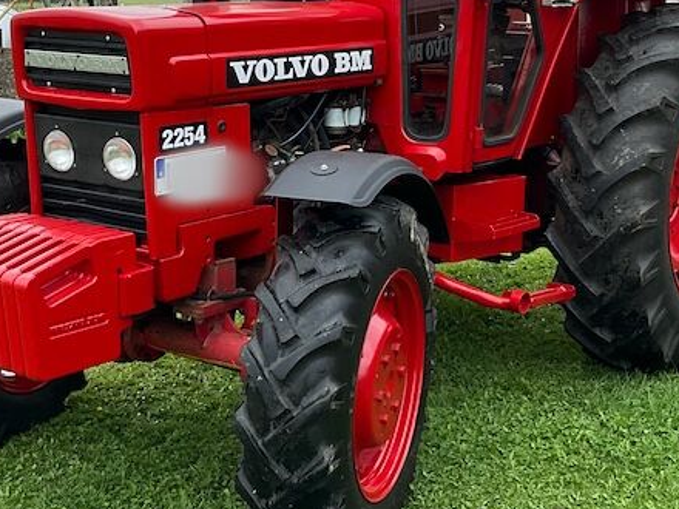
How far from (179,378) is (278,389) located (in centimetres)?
169

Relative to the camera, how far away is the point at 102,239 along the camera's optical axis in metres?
3.22

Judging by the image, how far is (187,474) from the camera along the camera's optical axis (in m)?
3.80

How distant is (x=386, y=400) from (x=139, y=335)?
777 mm

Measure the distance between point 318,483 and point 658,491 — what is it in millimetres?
1240

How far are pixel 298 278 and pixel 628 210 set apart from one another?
62.7 inches

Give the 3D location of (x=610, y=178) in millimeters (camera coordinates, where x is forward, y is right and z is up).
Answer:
(4213, 1002, 284)

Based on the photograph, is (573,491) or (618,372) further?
(618,372)

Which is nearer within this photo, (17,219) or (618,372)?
(17,219)

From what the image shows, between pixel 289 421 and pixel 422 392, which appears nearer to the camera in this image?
pixel 289 421

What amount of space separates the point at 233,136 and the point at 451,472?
1322 mm

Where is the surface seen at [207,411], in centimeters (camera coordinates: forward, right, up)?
(431, -48, -57)

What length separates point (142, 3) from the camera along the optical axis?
155 inches

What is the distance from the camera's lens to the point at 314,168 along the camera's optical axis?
3.34m

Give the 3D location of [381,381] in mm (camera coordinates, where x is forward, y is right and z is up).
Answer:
(3456, 128, -375)

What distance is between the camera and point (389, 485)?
3483 millimetres

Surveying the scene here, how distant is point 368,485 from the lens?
11.3 feet

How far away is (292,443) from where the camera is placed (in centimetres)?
302

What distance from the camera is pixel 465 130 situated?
13.2ft

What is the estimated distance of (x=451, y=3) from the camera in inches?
154

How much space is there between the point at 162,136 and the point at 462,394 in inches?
70.0

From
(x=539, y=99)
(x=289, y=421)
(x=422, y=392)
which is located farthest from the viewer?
(x=539, y=99)

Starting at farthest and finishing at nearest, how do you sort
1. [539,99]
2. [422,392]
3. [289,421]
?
1. [539,99]
2. [422,392]
3. [289,421]
